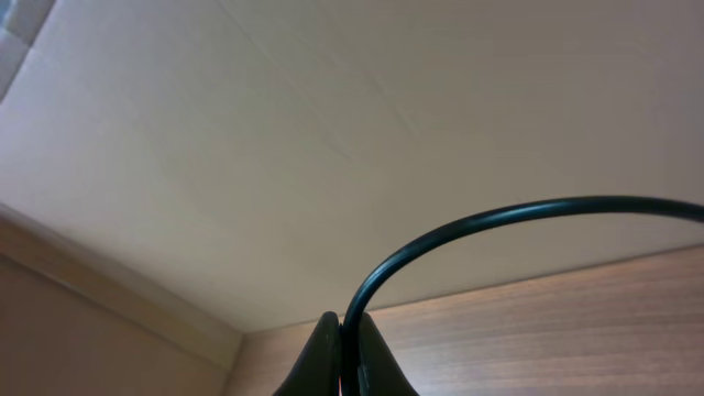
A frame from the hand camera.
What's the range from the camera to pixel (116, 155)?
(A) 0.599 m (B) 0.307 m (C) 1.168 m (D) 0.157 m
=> A
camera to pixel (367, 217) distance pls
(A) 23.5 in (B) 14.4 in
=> A
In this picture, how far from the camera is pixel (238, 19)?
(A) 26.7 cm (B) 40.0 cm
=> B
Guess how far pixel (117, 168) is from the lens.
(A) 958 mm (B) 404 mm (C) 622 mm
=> C
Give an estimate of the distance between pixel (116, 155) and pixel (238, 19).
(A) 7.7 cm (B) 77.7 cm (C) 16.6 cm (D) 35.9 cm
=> D
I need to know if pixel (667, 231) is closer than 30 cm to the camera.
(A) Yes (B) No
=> B
